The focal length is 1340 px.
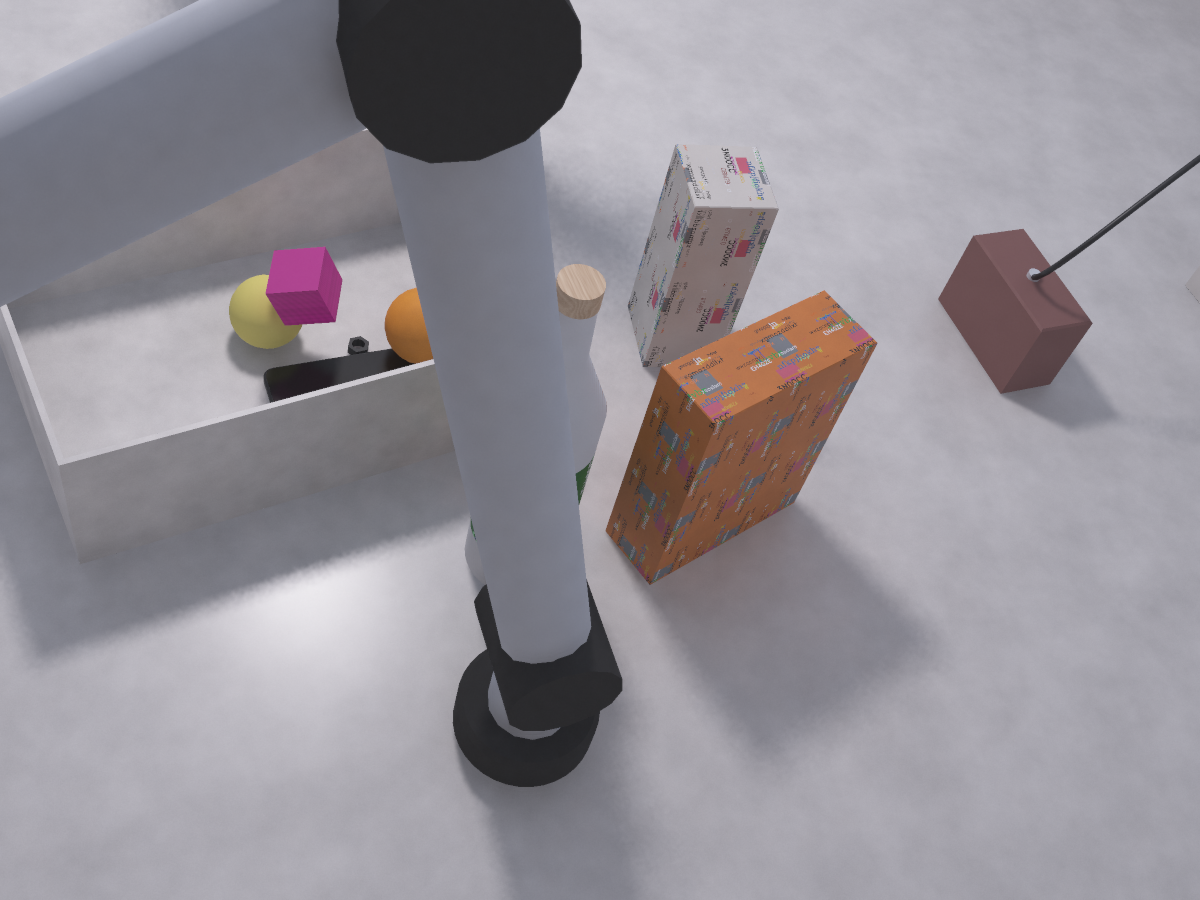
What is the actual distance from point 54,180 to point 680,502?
59.8 centimetres

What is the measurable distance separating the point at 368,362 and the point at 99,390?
212 mm

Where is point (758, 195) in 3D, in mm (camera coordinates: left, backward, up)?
(-125, -1056, 201)

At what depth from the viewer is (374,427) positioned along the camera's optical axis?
1008 mm

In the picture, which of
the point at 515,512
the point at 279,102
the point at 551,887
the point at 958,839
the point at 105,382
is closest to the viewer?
the point at 279,102

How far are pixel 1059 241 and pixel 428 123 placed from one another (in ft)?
3.652

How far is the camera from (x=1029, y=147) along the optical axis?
1495 mm

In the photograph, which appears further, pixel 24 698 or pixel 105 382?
pixel 105 382

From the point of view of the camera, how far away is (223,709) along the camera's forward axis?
91.7 cm

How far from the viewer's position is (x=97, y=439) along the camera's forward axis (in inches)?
40.42

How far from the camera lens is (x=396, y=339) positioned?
1084 millimetres

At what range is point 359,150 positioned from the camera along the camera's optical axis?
1138mm

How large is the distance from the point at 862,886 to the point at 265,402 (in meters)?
0.586

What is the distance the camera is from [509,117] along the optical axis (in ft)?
1.454

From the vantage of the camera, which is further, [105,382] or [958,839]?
[105,382]

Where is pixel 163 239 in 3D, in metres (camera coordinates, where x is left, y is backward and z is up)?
(0.362, -1.109, 0.175)

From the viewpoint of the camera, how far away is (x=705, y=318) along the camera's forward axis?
114.3 cm
